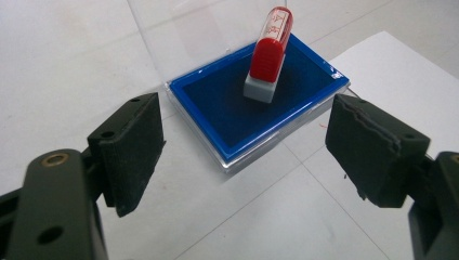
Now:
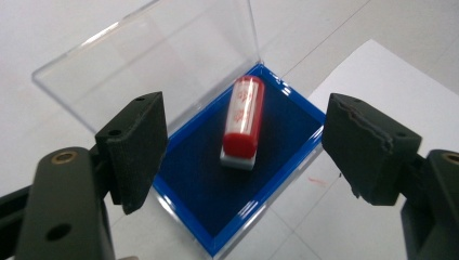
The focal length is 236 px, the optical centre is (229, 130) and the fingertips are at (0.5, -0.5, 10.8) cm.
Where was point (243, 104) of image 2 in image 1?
[275, 23]
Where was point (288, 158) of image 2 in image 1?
[303, 99]
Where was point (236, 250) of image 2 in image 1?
[248, 169]
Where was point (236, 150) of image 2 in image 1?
[262, 66]
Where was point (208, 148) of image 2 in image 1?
[233, 81]
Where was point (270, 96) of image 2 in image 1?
[292, 54]
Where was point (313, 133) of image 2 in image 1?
[327, 85]
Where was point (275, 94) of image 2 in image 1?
[297, 53]
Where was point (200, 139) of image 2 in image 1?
[227, 74]
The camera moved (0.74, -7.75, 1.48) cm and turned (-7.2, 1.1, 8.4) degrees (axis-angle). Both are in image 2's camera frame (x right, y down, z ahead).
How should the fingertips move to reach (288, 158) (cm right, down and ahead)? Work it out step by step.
Same point in image 1: (303, 99)
Lens distortion: small
Corrected for the turn = (303, 99) rotated by (7.2, -1.1, -8.4) degrees = (292, 58)
Parallax in y = 58 − 158 = -100 px
Pixels from centre = 58 − 130 = -72 px
Depth = (focal length × move down − pixels from centre × move ahead) / parallax = (236 × (-7.75) − (-72) × 1.48) / (-100) = (-1829 − (-106.56)) / (-100) = -1722.44 / (-100) = 17.2 cm
Right of the camera = (x − centre x) × depth / focal length = (288 − 229) × 17.2 / 236 = 4.3 cm
Down from the camera = (y − centre y) × depth / focal length = (158 − 130) × 17.2 / 236 = 2.0 cm
From the fingertips = (right, down, depth) − fingertips = (4.3, 2.0, 17.2) − (0.5, -0.5, 10.8) = (3.8, 2.5, 6.4) cm
If I closed now, would that point be between the fingertips? no
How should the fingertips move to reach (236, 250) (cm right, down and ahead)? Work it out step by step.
Same point in image 1: (248, 169)
Lens distortion: small
Corrected for the turn = (248, 169) rotated by (7.2, -1.1, -8.4) degrees = (247, 136)
Parallax in y = 136 − 250 = -114 px
Pixels from centre = 136 − 130 = 6 px
Depth = (focal length × move down − pixels from centre × move ahead) / parallax = (236 × (-7.75) − 6 × 1.48) / (-114) = (-1829 − 8.88) / (-114) = -1837.88 / (-114) = 16.1 cm
Right of the camera = (x − centre x) × depth / focal length = (236 − 229) × 16.1 / 236 = 0.5 cm
Down from the camera = (y − centre y) × depth / focal length = (250 − 130) × 16.1 / 236 = 8.2 cm
From the fingertips = (right, down, depth) − fingertips = (0.5, 8.2, 16.1) − (0.5, -0.5, 10.8) = (0.0, 8.7, 5.3) cm
If I closed now, would that point be between the fingertips? no
